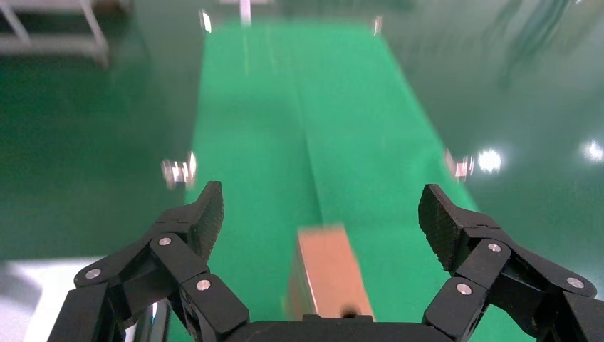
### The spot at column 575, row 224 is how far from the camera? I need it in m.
0.581

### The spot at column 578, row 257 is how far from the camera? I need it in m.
0.545

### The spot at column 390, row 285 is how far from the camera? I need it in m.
0.514

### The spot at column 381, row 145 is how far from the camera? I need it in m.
0.681

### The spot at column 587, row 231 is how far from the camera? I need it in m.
0.573

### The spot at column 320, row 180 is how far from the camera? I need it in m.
0.626

